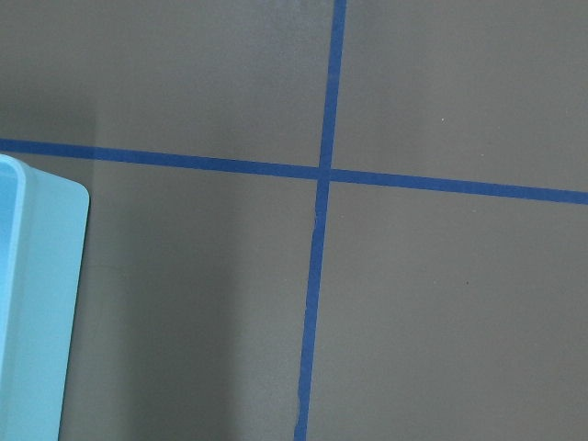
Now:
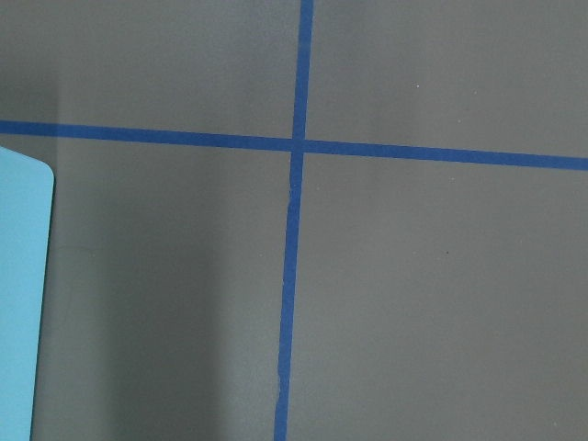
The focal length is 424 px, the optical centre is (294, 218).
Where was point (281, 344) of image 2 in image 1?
[302, 367]
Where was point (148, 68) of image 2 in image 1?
[182, 96]
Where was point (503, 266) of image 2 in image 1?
[522, 298]
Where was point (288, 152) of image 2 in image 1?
[315, 181]
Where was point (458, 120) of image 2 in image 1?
[481, 154]
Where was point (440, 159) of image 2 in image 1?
[462, 191]
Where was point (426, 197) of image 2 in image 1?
[448, 228]
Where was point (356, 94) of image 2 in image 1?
[383, 125]
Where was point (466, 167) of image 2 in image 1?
[488, 200]
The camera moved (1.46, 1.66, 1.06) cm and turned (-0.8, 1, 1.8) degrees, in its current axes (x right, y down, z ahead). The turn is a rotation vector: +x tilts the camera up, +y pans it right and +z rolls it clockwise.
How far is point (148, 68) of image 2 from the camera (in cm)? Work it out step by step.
Same point in image 1: (182, 96)
Lens distortion: small
With the camera's turn undone = (182, 96) rotated by (0.8, -1, -1.8) degrees = (170, 93)
Shift in y = 93 - 68 = 25 px
Pixels from centre = 93 - 218 = -125 px
Depth = (focal length × move down - pixels from centre × move ahead) / shift = (424 × 1.66 - (-125) × 1.06) / 25 = (703.84 - (-132.5)) / 25 = 836.34 / 25 = 33.5 cm
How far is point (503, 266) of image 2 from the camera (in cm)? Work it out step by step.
Same point in image 1: (522, 298)
Lens distortion: small
With the camera's turn undone = (522, 298) rotated by (0.8, -1, -1.8) degrees = (514, 284)
Shift in y = 284 - 266 = 18 px
Pixels from centre = 284 - 218 = 66 px
Depth = (focal length × move down - pixels from centre × move ahead) / shift = (424 × 1.66 - 66 × 1.06) / 18 = (703.84 - 69.96) / 18 = 633.88 / 18 = 35.2 cm
